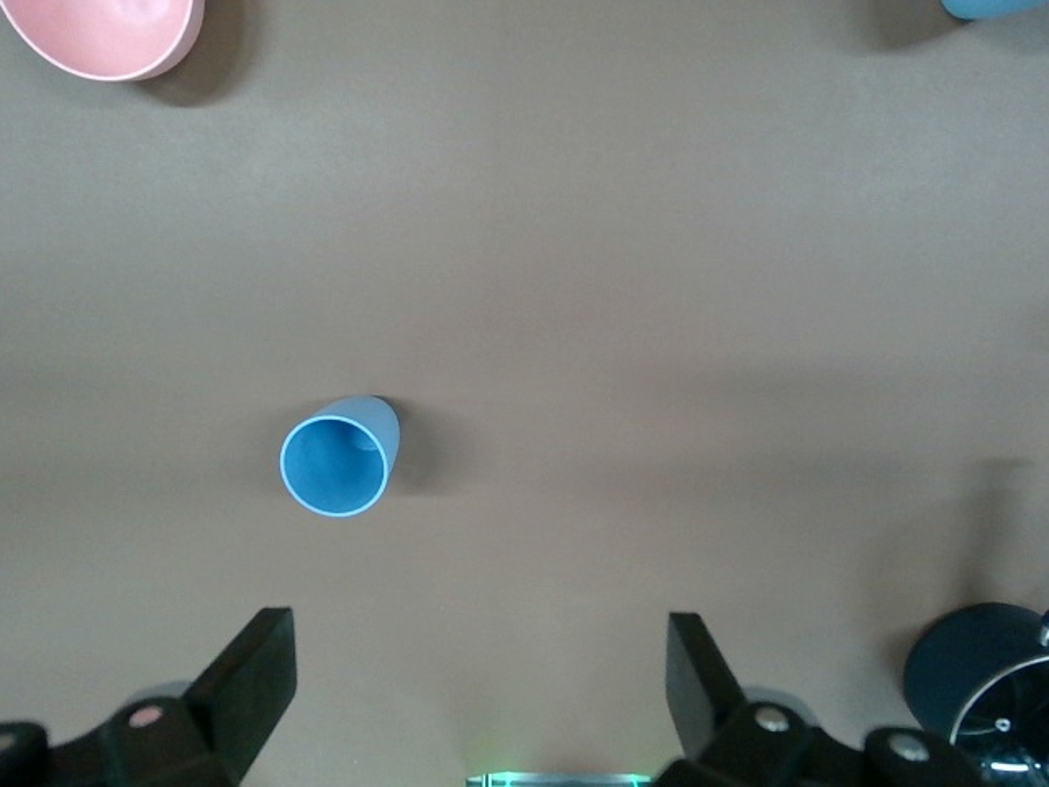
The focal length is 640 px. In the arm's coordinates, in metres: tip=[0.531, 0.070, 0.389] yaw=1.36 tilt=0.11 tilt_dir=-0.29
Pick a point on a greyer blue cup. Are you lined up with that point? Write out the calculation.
Greyer blue cup: pixel (336, 458)
Where the gripper would land: (515, 361)
Offset right in the picture ≈ -0.153 m
Offset up in the picture ≈ -0.076 m
Picture right, in the arm's axes = (cos(yaw), sin(yaw)) = (cos(1.36), sin(1.36)) = (0.209, 0.978)
Picture up, in the arm's axes = (-sin(yaw), cos(yaw)) = (-0.978, 0.209)
Move = offset right × picture right + offset up × picture up = -0.153 × (0.209, 0.978) + (-0.076) × (-0.978, 0.209) = (0.042, -0.166) m
Target = tip + move = (0.531, 0.070) + (0.042, -0.166) = (0.573, -0.096) m
Length of the move = √(0.042² + (-0.166)²) = 0.171 m
Lined up (within 0.02 m)? 0.171 ≥ 0.02, so no
